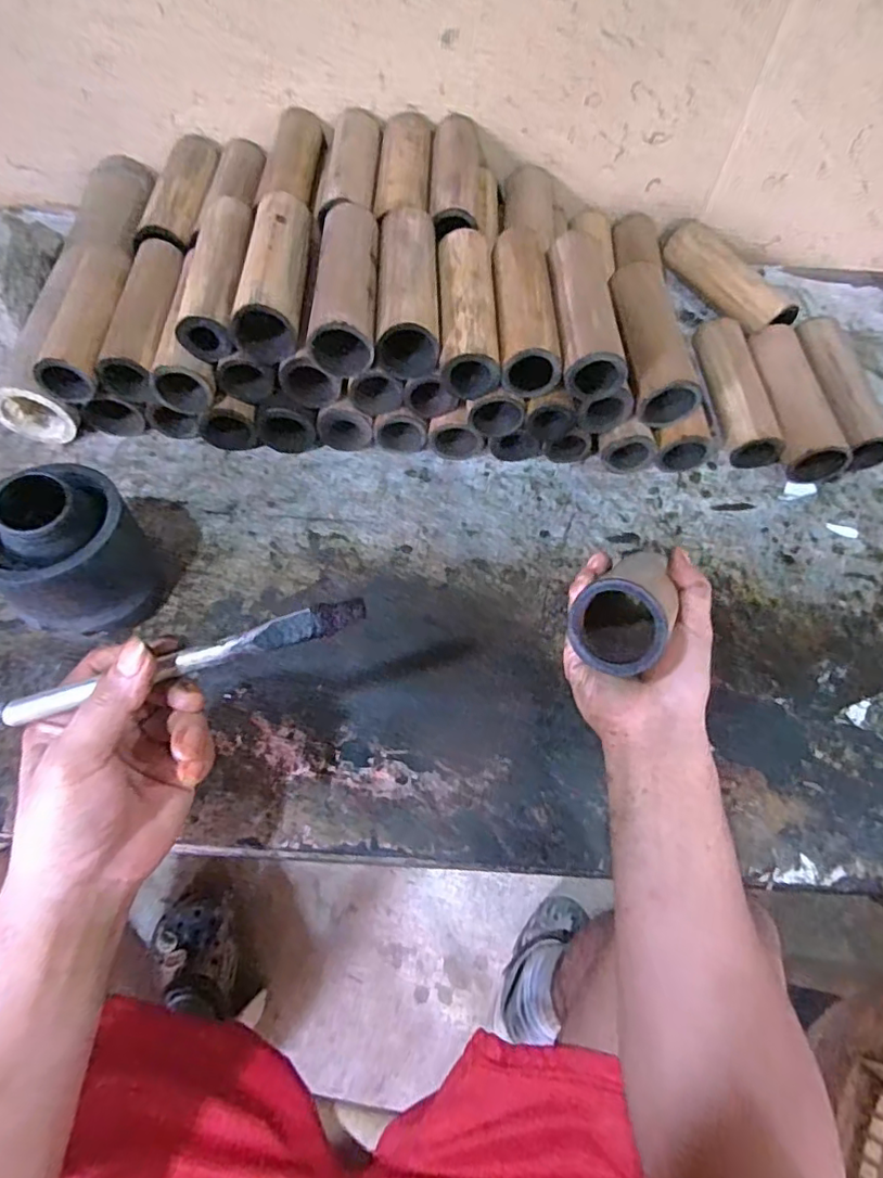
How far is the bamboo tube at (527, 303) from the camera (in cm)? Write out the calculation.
Edge pixels: (519, 229), (534, 398)
Physical size: about 15.8 cm
Size in the image = sqrt((534 - 519)^2 + (398 - 229)^2) = 170 px
Focal length: about 610 px
Distance from the camera = focal length * physical size / size in the image = 610 * 15.8 / 170 = 56.7 cm
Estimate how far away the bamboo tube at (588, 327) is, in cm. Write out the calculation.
Edge pixels: (567, 230), (600, 399)
Physical size: about 15.9 cm
Size in the image = sqrt((600 - 567)^2 + (399 - 230)^2) = 172 px
Distance from the camera = focal length * physical size / size in the image = 610 * 15.9 / 172 = 56.4 cm
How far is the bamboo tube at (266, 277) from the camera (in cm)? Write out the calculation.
Edge pixels: (284, 192), (259, 361)
Physical size: about 15.7 cm
Size in the image = sqrt((284 - 259)^2 + (361 - 192)^2) = 171 px
Distance from the camera = focal length * physical size / size in the image = 610 * 15.7 / 171 = 56.0 cm
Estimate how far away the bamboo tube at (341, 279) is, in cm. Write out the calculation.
Edge pixels: (344, 202), (339, 378)
Physical size: about 16.2 cm
Size in the image = sqrt((344 - 339)^2 + (378 - 202)^2) = 176 px
Distance from the camera = focal length * physical size / size in the image = 610 * 16.2 / 176 = 56.1 cm
